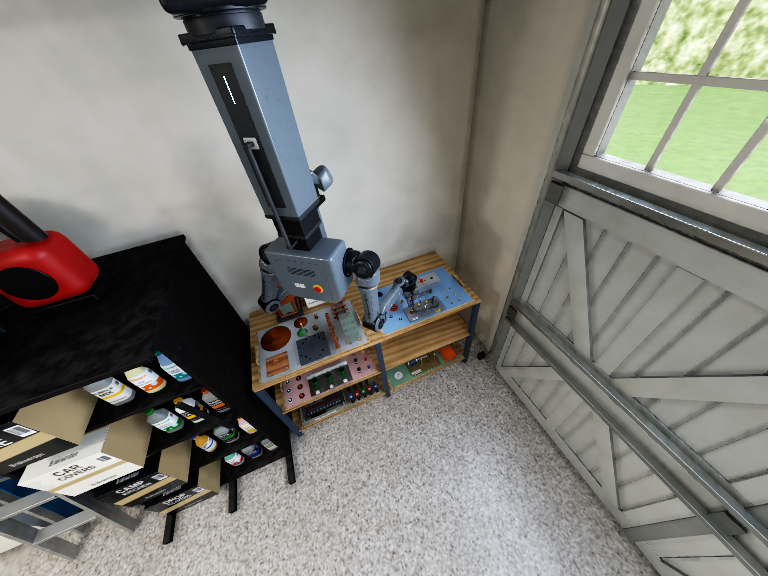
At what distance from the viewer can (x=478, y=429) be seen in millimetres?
2018

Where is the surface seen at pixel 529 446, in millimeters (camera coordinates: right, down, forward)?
(1031, 1123, 1908)

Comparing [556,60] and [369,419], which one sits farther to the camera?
[369,419]

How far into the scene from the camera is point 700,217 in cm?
83.9

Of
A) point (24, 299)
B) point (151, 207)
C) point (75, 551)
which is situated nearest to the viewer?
point (24, 299)

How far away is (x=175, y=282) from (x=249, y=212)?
21.28 inches

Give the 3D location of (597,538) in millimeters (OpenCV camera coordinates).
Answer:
(1230, 1444, 1552)

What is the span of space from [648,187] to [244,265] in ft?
6.543

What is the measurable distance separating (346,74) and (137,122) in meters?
0.948

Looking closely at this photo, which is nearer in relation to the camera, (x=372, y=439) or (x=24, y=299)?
(x=24, y=299)

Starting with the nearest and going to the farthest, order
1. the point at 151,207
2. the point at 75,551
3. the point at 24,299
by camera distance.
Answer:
1. the point at 24,299
2. the point at 151,207
3. the point at 75,551

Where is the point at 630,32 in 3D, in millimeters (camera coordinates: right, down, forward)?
(767, -795, 838)

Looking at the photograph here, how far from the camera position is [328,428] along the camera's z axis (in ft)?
6.988

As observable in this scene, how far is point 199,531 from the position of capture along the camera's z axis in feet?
5.753

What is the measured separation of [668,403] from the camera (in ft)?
3.647

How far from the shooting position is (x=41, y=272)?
0.973m

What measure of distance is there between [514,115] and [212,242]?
1.806 metres

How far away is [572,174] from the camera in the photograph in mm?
1142

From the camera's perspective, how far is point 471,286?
2.389 metres

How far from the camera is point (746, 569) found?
1.046 m

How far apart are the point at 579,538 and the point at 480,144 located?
2419 millimetres

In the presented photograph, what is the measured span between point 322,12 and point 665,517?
2790 millimetres
